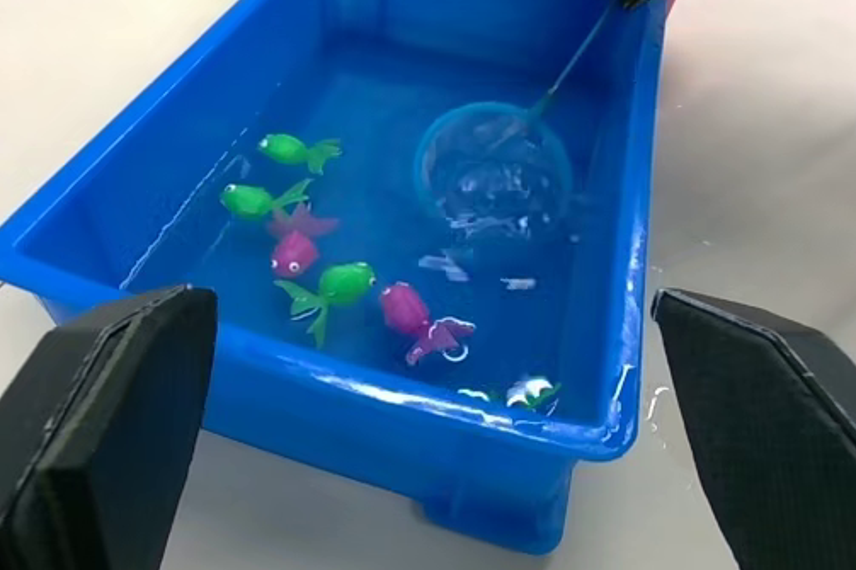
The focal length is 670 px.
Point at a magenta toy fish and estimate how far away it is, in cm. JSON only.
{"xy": [405, 310], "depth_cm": 24.8}
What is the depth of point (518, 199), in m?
0.30
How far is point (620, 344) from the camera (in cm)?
19.1
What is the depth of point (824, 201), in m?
0.36
